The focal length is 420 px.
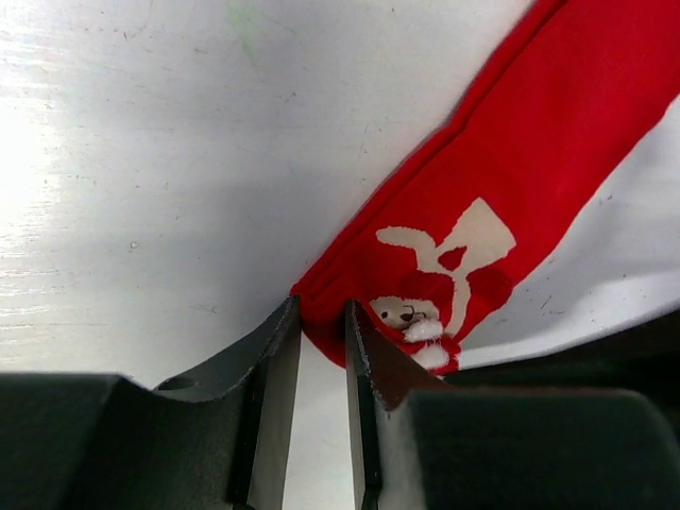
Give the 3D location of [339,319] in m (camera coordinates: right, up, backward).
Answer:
(0.000, -0.023, -0.158)

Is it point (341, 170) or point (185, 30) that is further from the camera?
point (341, 170)

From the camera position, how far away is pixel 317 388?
0.180 meters

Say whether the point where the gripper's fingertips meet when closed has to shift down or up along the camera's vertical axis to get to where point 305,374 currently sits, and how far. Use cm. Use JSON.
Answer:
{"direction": "down", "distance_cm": 3.1}

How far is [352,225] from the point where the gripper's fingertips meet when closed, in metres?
0.031

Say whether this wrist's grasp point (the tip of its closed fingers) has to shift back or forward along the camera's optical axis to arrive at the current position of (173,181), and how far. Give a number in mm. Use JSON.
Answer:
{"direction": "back", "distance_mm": 33}

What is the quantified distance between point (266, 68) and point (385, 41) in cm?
3.7

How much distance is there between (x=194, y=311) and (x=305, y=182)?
2.23 inches

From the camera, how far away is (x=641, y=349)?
145 mm

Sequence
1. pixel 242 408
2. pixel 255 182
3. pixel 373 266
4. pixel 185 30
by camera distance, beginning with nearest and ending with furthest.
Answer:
pixel 242 408, pixel 185 30, pixel 255 182, pixel 373 266

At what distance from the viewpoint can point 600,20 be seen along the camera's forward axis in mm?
142

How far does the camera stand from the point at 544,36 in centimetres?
13.9

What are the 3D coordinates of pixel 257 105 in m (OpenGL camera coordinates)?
(-0.023, 0.043, -0.117)

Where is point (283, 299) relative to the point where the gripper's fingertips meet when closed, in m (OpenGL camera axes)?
(-0.014, 0.003, -0.002)

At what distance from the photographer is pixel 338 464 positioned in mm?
213

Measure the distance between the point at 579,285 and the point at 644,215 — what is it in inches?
2.00

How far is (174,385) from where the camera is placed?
0.073 meters

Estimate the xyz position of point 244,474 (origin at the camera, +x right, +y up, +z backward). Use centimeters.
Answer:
(-1.7, -3.9, -7.5)

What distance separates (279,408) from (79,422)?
0.286ft

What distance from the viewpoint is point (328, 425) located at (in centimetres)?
19.5

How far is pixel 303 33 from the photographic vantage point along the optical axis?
0.113 metres

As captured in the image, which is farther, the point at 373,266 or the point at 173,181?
the point at 373,266

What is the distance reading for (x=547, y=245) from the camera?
180 millimetres

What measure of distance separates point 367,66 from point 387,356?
0.086 metres

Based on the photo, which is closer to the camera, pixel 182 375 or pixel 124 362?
pixel 182 375

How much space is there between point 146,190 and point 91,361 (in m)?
0.060

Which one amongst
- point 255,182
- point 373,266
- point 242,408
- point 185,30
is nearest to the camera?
point 242,408
